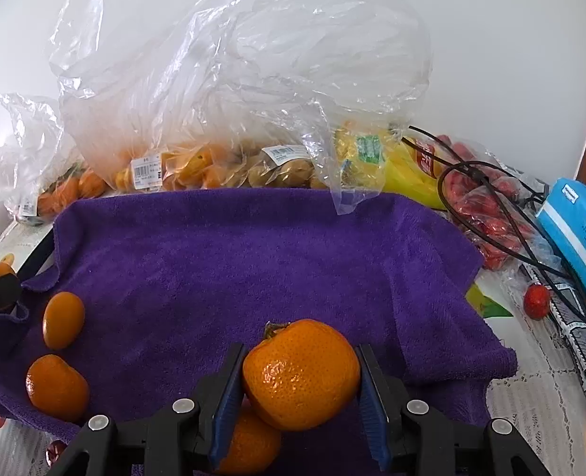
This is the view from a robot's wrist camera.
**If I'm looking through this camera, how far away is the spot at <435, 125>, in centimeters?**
35.1 centimeters

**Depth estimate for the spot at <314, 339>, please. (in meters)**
0.097 meters

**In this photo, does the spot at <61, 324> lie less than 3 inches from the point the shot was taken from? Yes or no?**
No

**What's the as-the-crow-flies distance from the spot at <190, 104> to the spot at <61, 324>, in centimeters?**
21.3 centimeters

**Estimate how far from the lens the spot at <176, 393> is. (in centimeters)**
13.3 centimeters

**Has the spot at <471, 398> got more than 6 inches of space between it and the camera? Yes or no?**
No

